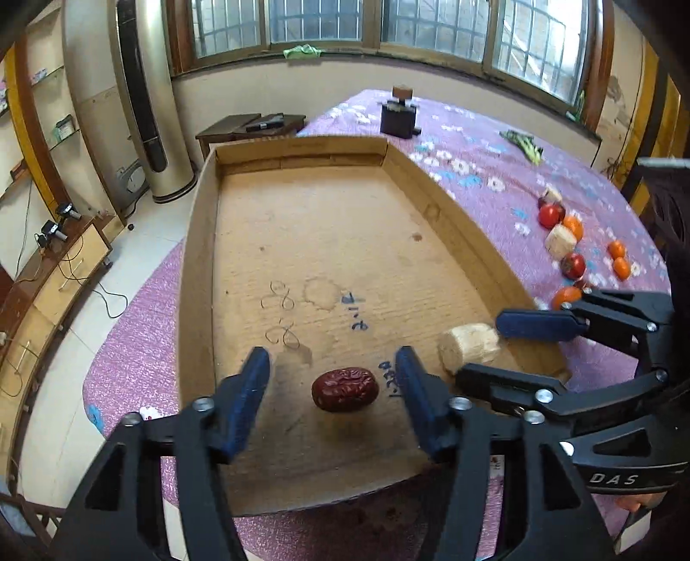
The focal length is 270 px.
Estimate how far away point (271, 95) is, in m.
1.265
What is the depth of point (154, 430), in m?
0.063
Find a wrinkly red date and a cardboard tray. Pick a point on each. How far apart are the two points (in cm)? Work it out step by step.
Wrinkly red date: at (339, 390), depth ~ 11.5 cm
Cardboard tray: at (339, 222), depth ~ 22.2 cm
Gap in the image plane ~ 10.0 cm
Depth gap = 22.2 - 11.5 = 10.7 cm
Straight-line distance = sqrt(gap in the image plane**2 + depth gap**2) = sqrt(10.0**2 + 10.7**2) = 14.6 cm
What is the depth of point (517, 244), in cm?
23.0
